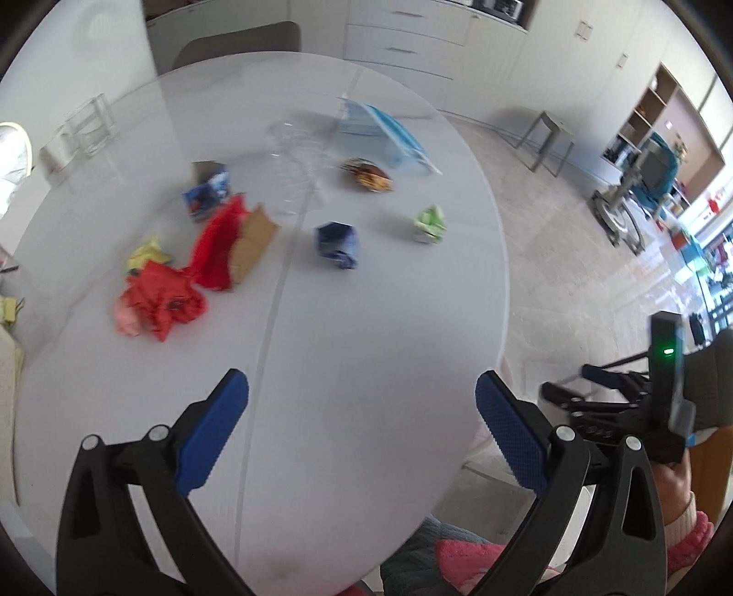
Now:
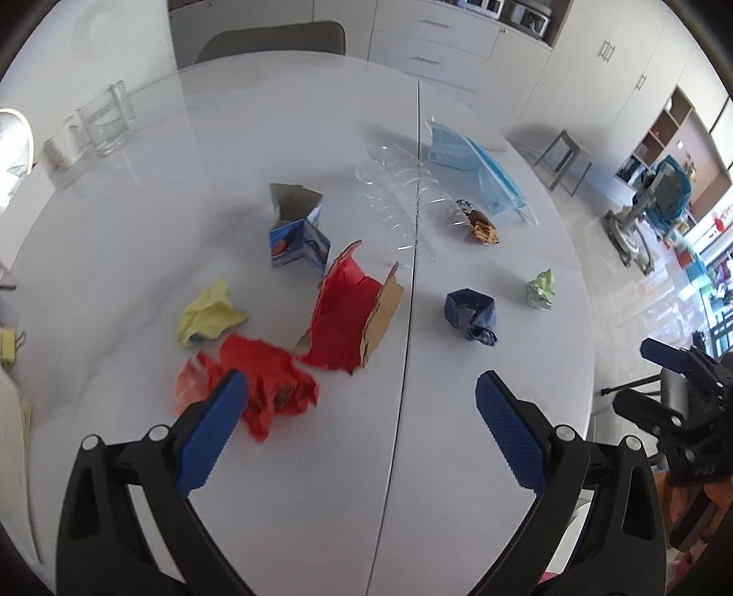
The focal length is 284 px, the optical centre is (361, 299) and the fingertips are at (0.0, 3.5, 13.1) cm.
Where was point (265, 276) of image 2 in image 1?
[189, 229]
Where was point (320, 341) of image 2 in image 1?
[211, 268]
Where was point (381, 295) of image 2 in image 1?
[247, 227]
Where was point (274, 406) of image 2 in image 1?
[169, 314]
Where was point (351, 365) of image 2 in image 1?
[226, 282]
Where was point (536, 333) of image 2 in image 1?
[421, 266]
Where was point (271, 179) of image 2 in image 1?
[197, 159]
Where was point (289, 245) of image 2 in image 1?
[203, 204]
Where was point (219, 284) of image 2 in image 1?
[153, 236]
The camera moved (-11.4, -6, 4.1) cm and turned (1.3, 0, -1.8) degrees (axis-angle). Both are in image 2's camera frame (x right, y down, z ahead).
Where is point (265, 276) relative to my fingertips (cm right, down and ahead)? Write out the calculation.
Same point in image 1: (189, 229)
Lens distortion: too large to triangulate
Depth by eye ~ 24.0 cm
Right of the camera ~ -8.5 cm
Down from the camera ~ -2.0 cm
From the fingertips = (right, down, depth) - fingertips = (-8.5, -2.0, 24.0) - (0.0, 3.5, 13.1) = (-8.5, -5.5, 10.9) cm
Between the fingers? no
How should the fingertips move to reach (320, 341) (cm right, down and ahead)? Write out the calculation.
Same point in image 1: (211, 268)
Lens distortion: too large to triangulate
Depth by eye ~ 20.8 cm
Right of the camera ~ -3.1 cm
Down from the camera ~ 3.2 cm
From the fingertips = (right, down, depth) - fingertips = (-3.1, 3.2, 20.8) - (0.0, 3.5, 13.1) = (-3.1, -0.3, 7.7) cm
Between the fingers? no
